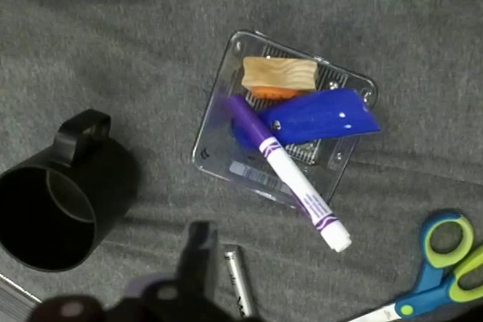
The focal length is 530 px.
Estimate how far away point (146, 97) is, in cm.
44.5
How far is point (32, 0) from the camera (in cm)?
42.9
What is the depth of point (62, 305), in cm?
10.7
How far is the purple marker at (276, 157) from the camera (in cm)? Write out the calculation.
True span ≈ 13.4 cm
Endpoints: (230, 97), (345, 248)
Span in pixels = √((345 − 230)² + (248 − 97)²) = 190 px
Distance from the camera = focal length × true span / span in pixels = 530 × 13.4 / 190 = 37.4 cm
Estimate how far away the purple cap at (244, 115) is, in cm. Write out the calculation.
True span ≈ 4.1 cm
Endpoints: (229, 96), (263, 140)
Span in pixels = √((263 − 229)² + (140 − 96)²) = 56 px
Distance from the camera = focal length × true span / span in pixels = 530 × 4.1 / 56 = 38.8 cm
